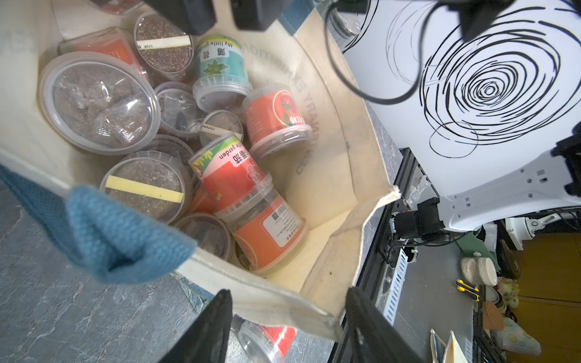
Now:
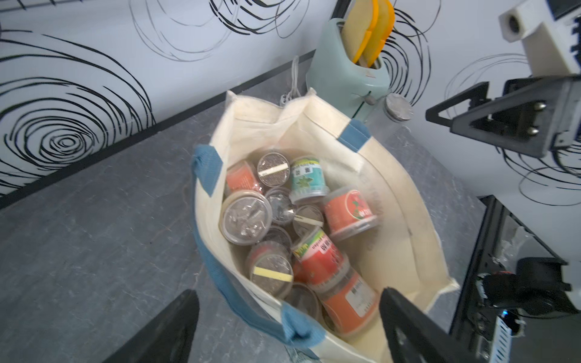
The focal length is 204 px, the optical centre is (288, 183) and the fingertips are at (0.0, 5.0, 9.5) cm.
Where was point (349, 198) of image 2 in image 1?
[278, 99]
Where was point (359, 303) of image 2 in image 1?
[280, 230]
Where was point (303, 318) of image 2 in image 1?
[132, 217]
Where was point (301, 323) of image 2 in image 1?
[127, 228]
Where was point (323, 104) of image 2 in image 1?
out of view
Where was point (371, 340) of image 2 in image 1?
[291, 271]
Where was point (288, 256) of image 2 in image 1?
[182, 169]
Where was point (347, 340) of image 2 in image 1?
[262, 275]
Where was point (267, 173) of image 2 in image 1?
[153, 47]
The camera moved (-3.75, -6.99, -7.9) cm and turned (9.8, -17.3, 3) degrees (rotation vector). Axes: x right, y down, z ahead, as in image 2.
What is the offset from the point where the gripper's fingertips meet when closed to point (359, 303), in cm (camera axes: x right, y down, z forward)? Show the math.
Match in image 1: (280, 230)
Lens distortion: small, but non-square pixels can throw off triangulation
Estimated depth ~ 26.5 cm
Right of the camera ~ 9.2 cm
Down from the camera ~ 14.6 cm
From the fingertips = (right, down, depth) - fingertips = (9.2, 14.6, 26.5) - (0.0, 5.0, 9.5) = (9.2, 9.6, 17.0) cm
Would the fingertips close on that exact spot? no
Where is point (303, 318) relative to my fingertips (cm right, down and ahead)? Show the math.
Match in image 1: (132, 217)
Lens distortion: small
Corrected for the turn = (132, 217) rotated by (-9.8, 17.3, -3) degrees = (212, 252)
Parallax in x = 212 - 303 = -91 px
Pixels from centre = 212 - 288 = -76 px
Depth = (focal length * move right - pixels from centre * move ahead) / parallax = (204 * (-3.75) - (-76) * (-7.9)) / (-91) = (-765 - 600.4) / (-91) = -1365.4 / (-91) = 15.0 cm
Right of the camera ~ 1.1 cm
Down from the camera ~ 9.3 cm
From the fingertips = (right, down, depth) - fingertips = (1.1, 9.3, 15.0) - (0.0, 5.0, 9.5) = (1.1, 4.3, 5.5) cm
Would the fingertips close on that exact spot? no
